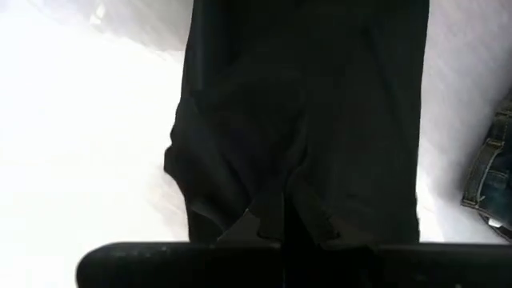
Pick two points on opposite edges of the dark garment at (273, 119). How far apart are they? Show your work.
Actual span ≈ 21.4 cm
Edges: (176, 116), (418, 124)
Span in the image = √((418 − 176)² + (124 − 116)²) = 242 px
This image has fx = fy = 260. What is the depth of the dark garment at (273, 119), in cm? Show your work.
Distance from the camera = focal length × actual span ÷ span in the image = 260 × 21.4 ÷ 242 = 23.0 cm
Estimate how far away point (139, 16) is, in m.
0.195
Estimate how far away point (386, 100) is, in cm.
23.3
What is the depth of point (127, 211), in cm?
20.5
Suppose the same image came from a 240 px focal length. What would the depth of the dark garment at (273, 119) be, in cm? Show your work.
Distance from the camera = focal length × actual span ÷ span in the image = 240 × 21.4 ÷ 242 = 21.2 cm
